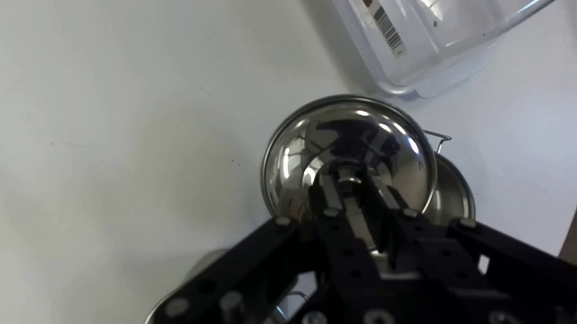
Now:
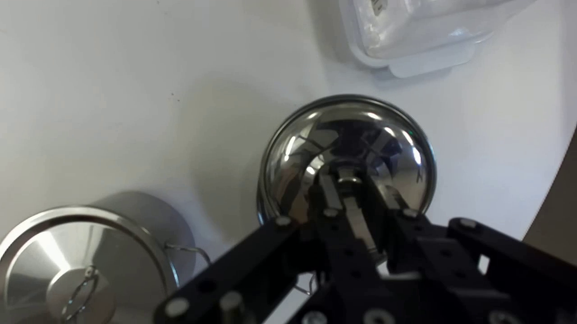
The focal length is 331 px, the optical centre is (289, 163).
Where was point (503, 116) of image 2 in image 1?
[529, 107]
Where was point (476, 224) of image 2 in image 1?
on the gripper
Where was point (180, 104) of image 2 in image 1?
[239, 166]
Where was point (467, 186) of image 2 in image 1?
[510, 177]
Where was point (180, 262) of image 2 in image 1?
hidden
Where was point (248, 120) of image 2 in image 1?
hidden
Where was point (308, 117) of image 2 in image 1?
moved
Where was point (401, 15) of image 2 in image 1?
[418, 50]
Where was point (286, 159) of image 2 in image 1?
moved
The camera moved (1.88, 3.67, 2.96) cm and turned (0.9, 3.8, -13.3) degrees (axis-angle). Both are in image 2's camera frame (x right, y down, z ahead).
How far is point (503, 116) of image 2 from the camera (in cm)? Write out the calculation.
Match in image 1: (529, 107)
Lens distortion: small
Corrected for the turn = (529, 107) rotated by (-0.9, -3.8, 13.3) degrees = (502, 166)
Parallax in y = 166 - 116 = 50 px
Pixels from centre = 166 - 163 = 3 px
Depth = (focal length · move down - pixels from centre · move ahead) / parallax = (331 · 3.67 - 3 · 2.96) / 50 = (1214.77 - 8.88) / 50 = 1205.89 / 50 = 24.1 cm
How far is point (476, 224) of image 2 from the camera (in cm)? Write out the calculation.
Match in image 1: it moves with the camera, so can't triangulate
Depth ≈ 12.2 cm
